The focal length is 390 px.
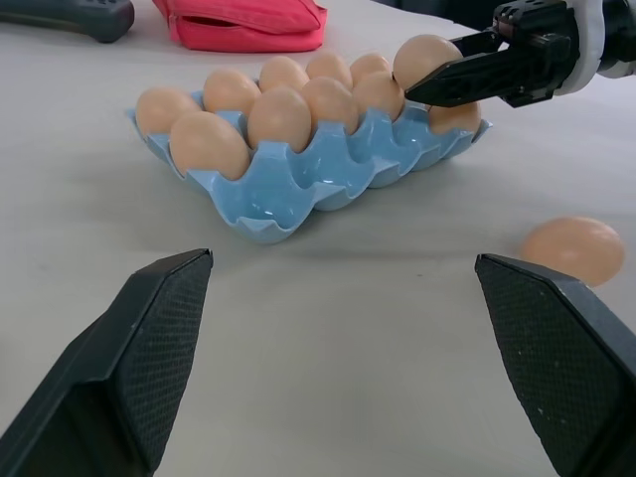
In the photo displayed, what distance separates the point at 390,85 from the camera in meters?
0.263

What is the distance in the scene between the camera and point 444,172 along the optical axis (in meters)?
0.286

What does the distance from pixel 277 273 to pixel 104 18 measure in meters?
0.406

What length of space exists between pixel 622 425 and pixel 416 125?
0.778 feet

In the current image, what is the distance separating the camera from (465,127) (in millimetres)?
270

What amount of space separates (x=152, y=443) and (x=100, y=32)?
49.5 centimetres

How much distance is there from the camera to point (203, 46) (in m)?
0.444

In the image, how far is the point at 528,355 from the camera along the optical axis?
3.10 inches

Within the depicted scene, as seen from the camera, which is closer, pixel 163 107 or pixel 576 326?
pixel 576 326

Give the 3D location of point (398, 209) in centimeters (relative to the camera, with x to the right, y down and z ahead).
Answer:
(5.1, -1.9, 24.7)

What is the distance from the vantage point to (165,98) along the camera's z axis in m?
0.217

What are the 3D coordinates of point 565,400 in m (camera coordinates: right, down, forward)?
(0.043, 0.028, 0.068)

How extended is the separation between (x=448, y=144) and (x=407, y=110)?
37mm

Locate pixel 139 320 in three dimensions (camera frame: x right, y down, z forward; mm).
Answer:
(-29, 13, 64)

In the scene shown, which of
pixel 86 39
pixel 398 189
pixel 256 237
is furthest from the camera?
pixel 86 39

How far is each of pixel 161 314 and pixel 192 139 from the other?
0.146 metres

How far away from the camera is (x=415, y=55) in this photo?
0.787ft

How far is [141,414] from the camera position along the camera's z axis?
2.48 inches

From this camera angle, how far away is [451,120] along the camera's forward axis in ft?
0.875

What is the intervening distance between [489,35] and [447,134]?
7.0 cm

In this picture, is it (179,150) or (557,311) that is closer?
(557,311)

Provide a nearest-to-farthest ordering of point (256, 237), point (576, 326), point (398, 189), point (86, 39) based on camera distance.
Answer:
1. point (576, 326)
2. point (256, 237)
3. point (398, 189)
4. point (86, 39)

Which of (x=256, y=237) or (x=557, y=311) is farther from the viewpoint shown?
(x=256, y=237)
